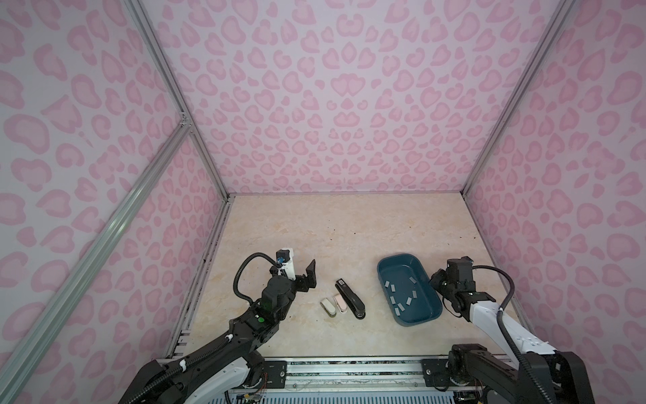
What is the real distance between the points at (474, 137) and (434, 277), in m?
0.63
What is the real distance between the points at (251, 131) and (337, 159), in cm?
37.5
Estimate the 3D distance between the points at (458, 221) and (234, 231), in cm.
100.1
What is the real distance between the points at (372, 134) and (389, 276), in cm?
57.2
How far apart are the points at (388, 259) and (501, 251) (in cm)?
49.7
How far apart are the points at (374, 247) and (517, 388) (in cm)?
63.8
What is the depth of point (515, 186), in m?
0.95
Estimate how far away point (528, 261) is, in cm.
90.1
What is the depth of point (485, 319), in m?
0.57
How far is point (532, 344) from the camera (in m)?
0.46
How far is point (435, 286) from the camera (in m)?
0.81
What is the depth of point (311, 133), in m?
1.03
